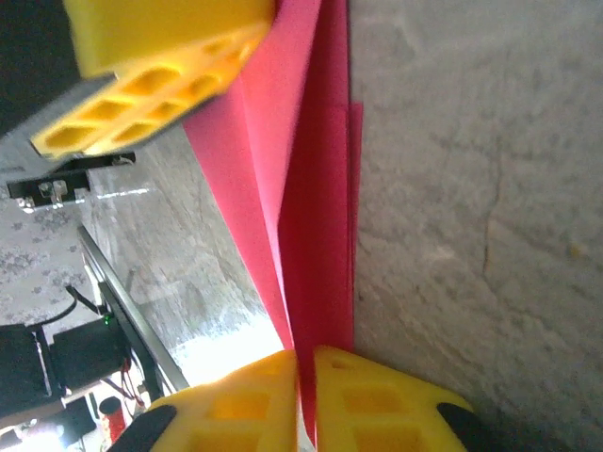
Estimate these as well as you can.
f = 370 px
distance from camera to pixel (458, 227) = 6 centimeters.
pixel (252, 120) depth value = 9 centimeters.
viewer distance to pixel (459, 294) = 6 centimeters.
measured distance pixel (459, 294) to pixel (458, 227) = 1 centimeter.
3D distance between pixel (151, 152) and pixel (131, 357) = 28 centimeters.
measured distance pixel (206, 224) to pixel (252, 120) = 6 centimeters.
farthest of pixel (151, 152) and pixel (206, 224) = Pixel (151, 152).
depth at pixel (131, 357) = 37 centimeters.
